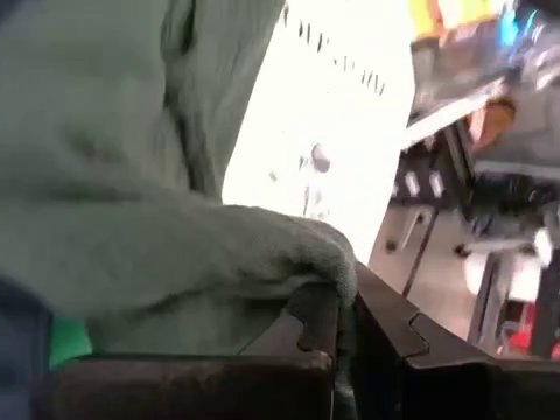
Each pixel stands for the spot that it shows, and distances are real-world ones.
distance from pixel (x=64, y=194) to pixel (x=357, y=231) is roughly 13 in
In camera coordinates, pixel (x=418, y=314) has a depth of 3 in.
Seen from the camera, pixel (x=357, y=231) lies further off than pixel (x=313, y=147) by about 2 in.
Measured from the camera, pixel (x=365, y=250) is 18 in away.
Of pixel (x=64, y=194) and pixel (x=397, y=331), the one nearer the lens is pixel (x=397, y=331).
